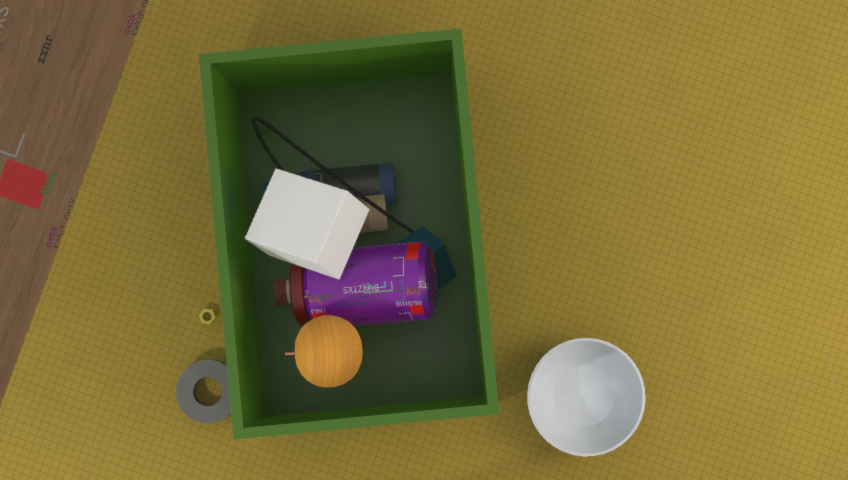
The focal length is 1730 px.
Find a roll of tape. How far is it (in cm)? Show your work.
Pixel: (189, 391)
Opposite edges: (199, 361), (205, 422)
Apparent size = √((205 − 199)² + (422 − 361)²) = 61 px
Real size ≈ 6.6 cm
Depth = focal length × real size ÷ apparent size = 1730 × 6.6 ÷ 61 = 187.2 cm
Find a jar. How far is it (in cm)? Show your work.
Pixel: (370, 286)
Opposite edges: (290, 291), (436, 279)
Apparent size = √((436 − 290)² + (291 − 279)²) = 146 px
Real size ≈ 14.6 cm
Depth = focal length × real size ÷ apparent size = 1730 × 14.6 ÷ 146 = 173.0 cm
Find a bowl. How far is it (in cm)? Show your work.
Pixel: (586, 397)
Opposite edges: (527, 397), (644, 397)
Apparent size = 644 − 527 = 117 px
Real size ≈ 12.6 cm
Depth = focal length × real size ÷ apparent size = 1730 × 12.6 ÷ 117 = 186.3 cm
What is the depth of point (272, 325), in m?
1.911
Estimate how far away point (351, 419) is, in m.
1.688
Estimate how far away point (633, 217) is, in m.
1.914
